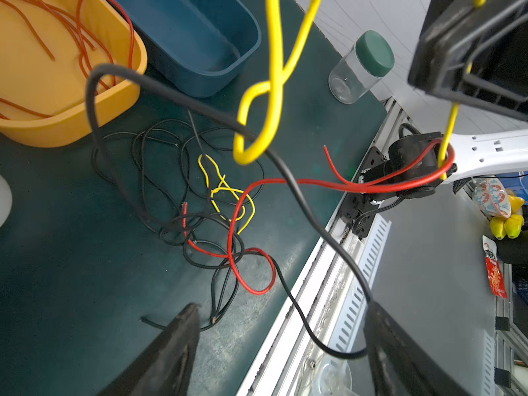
closer to TCP (the blue tray at pixel <200, 36>/the yellow bin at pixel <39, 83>):
The yellow bin.
